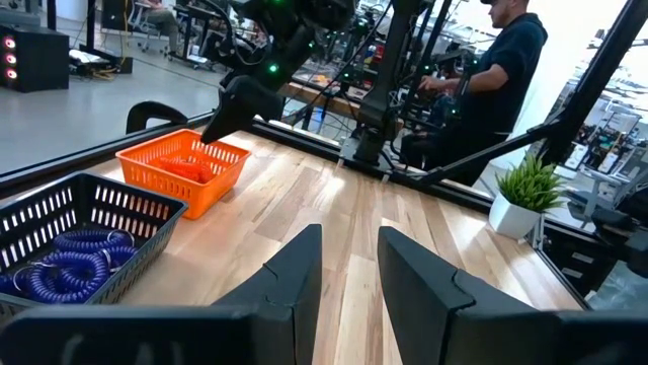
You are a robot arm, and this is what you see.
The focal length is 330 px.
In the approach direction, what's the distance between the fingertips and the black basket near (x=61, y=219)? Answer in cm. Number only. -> 18.0
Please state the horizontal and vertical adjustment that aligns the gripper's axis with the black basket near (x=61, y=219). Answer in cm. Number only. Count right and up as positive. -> (-26.2, -7.9)
